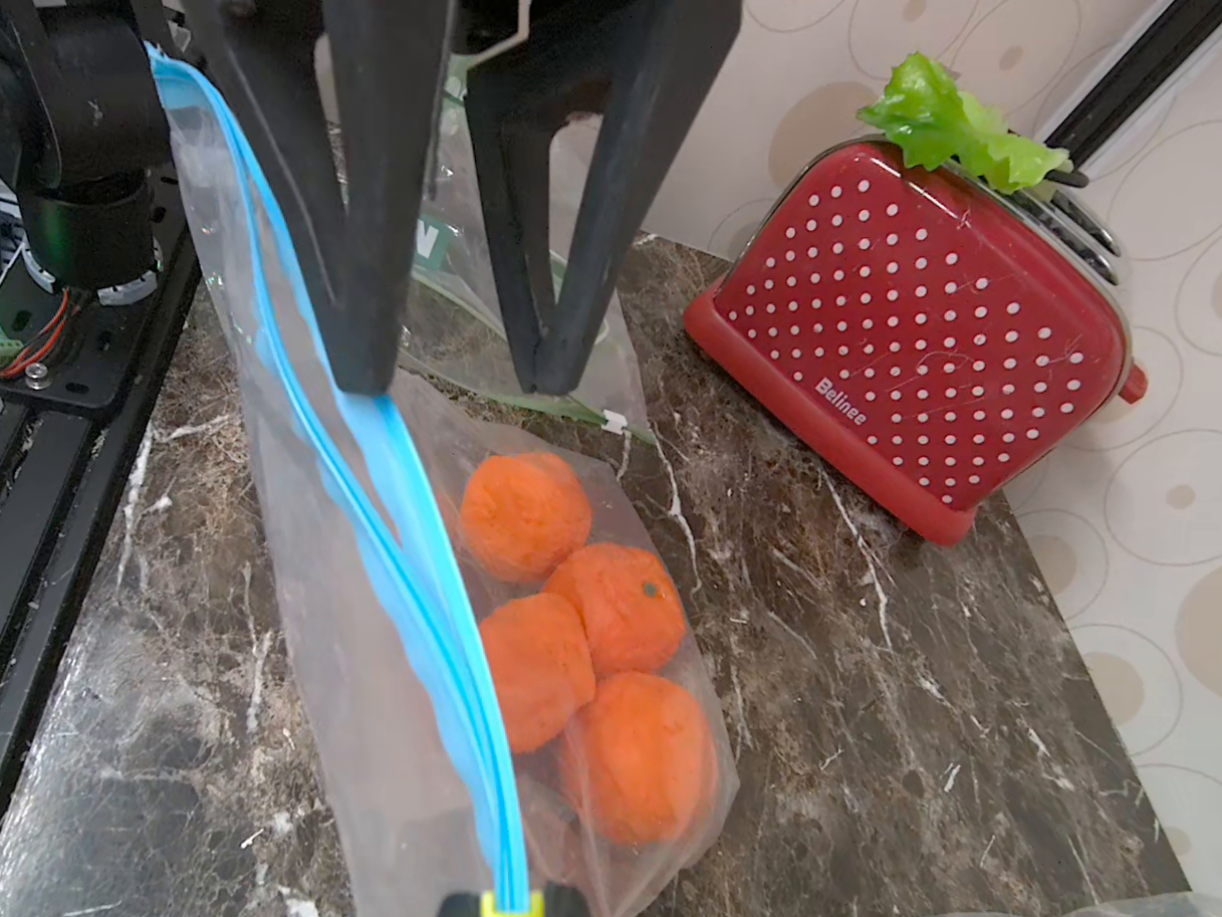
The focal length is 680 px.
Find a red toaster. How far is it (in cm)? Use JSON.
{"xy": [912, 313], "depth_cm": 45.9}
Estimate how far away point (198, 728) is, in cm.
30.1
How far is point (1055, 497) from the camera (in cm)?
62.9
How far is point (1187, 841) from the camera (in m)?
0.50
